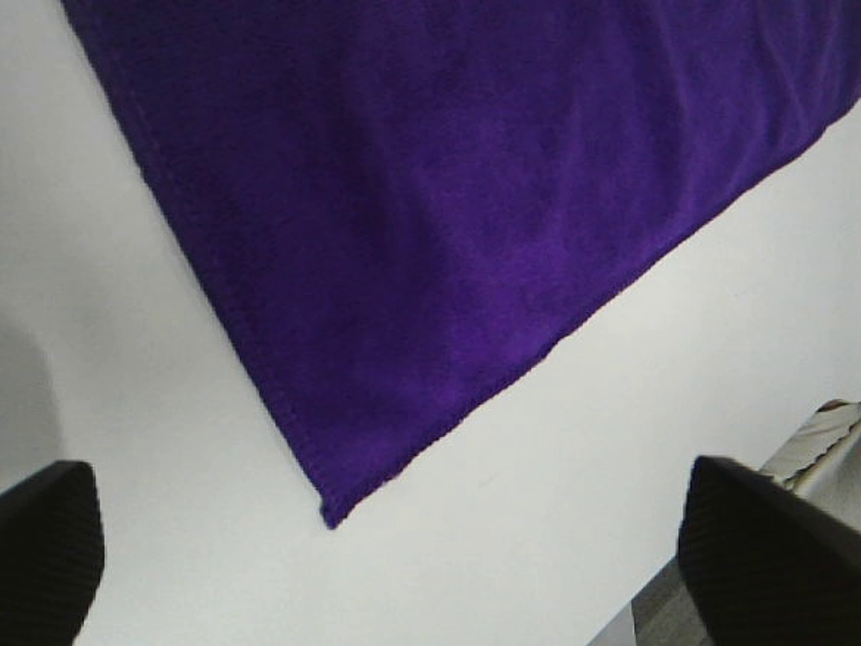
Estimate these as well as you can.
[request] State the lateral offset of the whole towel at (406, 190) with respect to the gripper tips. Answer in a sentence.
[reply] The horizontal offset in the image from the tool tip to the whole towel at (406, 190) is 0.4 cm right.
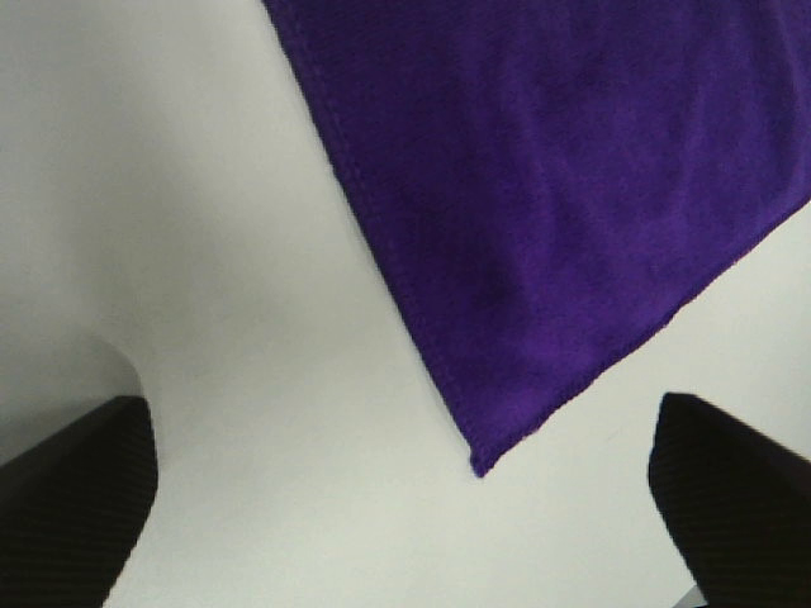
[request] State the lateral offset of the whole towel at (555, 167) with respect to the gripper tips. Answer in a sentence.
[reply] The horizontal offset in the image from the tool tip to the whole towel at (555, 167) is 4.3 cm right.
